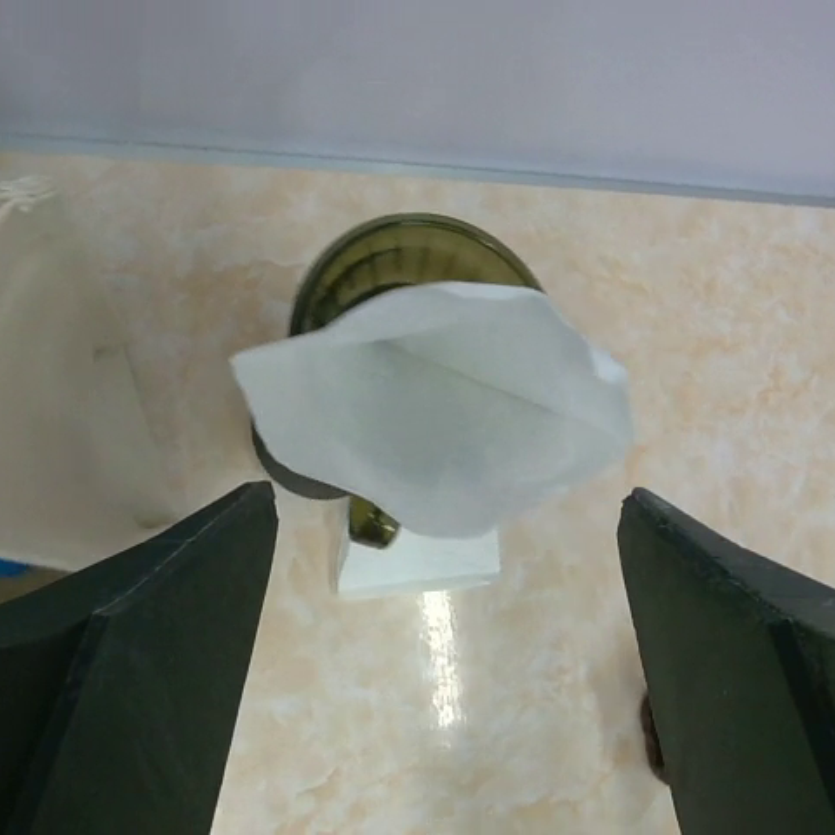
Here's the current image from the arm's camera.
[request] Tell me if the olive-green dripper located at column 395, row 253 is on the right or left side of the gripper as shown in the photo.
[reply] left
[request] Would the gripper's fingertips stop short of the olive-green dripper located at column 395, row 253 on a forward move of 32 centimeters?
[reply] no
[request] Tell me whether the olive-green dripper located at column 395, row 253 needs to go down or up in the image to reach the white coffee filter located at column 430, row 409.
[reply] down
